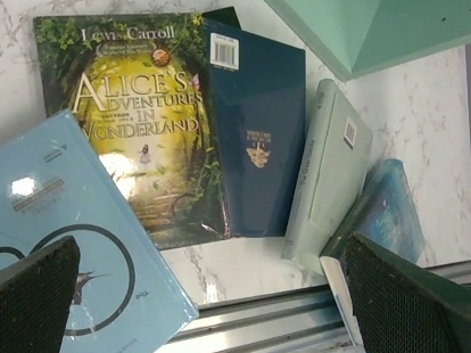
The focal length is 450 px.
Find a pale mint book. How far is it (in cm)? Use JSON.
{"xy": [39, 190], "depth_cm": 35.4}
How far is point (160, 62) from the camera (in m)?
0.408
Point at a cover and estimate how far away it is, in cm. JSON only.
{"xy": [130, 72], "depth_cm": 40.0}
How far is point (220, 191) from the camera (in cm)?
42.3
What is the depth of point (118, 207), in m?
0.381
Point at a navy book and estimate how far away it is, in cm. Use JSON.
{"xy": [256, 71], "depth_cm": 47.5}
